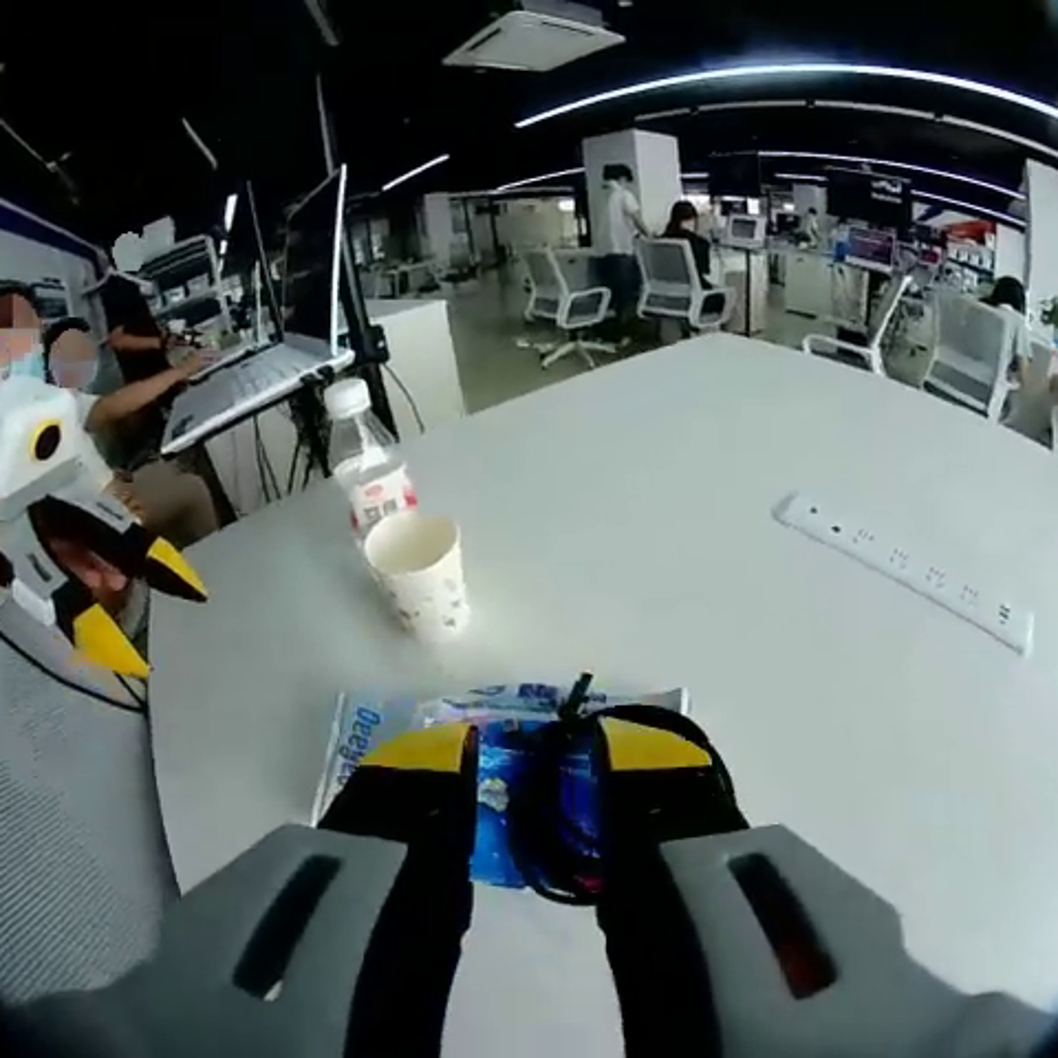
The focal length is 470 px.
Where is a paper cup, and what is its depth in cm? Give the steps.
Pixel: (408, 549)
Edge pixels: (407, 512), (425, 639)
Size in pixels = sqrt((425 - 407)^2 + (639 - 512)^2) = 128 px
True size ≈ 9.1 cm
Depth = focal length * true size / size in pixels = 470 * 9.1 / 128 = 33.4 cm
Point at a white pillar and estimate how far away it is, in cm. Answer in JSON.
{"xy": [649, 153], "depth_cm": 369.6}
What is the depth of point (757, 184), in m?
2.33
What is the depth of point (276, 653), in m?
0.33
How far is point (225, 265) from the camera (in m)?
3.42
